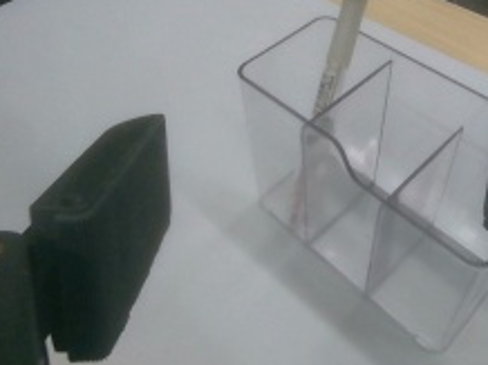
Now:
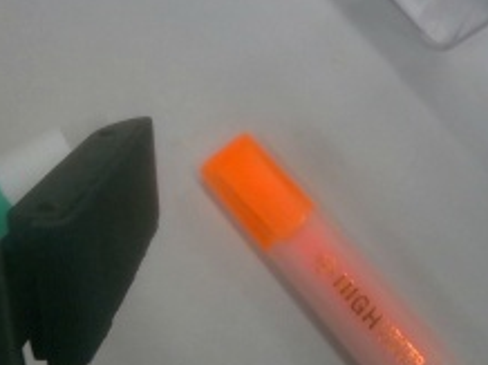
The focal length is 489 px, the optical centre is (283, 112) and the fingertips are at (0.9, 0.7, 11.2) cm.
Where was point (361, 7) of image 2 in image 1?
[353, 320]
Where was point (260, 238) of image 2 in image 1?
out of view
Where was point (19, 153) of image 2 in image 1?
out of view
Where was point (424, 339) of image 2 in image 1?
out of view
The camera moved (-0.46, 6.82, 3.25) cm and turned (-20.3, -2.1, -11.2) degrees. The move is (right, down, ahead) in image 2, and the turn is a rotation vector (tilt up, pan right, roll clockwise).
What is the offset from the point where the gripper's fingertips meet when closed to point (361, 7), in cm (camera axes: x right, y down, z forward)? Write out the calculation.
Match in image 1: (353, 320)
Lens distortion: small
Without the rotation = (353, 320) rotated by (20.3, 2.1, 11.2) degrees = (342, 147)
Parallax in y = 147 − 7 = 140 px
Pixels from centre = 147 − 112 = 35 px
Depth = (focal length × move down − pixels from centre × move ahead) / parallax = (489 × 6.82 − 35 × 3.25) / 140 = (3334.98 − 113.75) / 140 = 3221.23 / 140 = 23.0 cm
Right of the camera = (x − centre x) × depth / focal length = (361 − 283) × 23.0 / 489 = 3.7 cm
Down from the camera = (y − centre y) × depth / focal length = (7 − 112) × 23.0 / 489 = -4.9 cm
From the fingertips = (right, down, depth) − fingertips = (3.7, -4.9, 23.0) − (0.9, 0.7, 11.2) = (2.8, -5.6, 11.8) cm
Would the fingertips close on that exact spot? no
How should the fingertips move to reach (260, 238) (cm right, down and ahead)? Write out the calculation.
Match in image 1: out of view, so can't triangulate
Depth by eye ≈ 17.3 cm
Right of the camera = (x − centre x) × depth / focal length = (260 − 283) × 17.3 / 489 = -0.8 cm
Down from the camera = (y − centre y) × depth / focal length = (238 − 112) × 17.3 / 489 = 4.5 cm
From the fingertips = (right, down, depth) − fingertips = (-0.8, 4.5, 17.3) − (0.9, 0.7, 11.2) = (-1.7, 3.8, 6.1) cm
Would the fingertips close on that exact spot? no
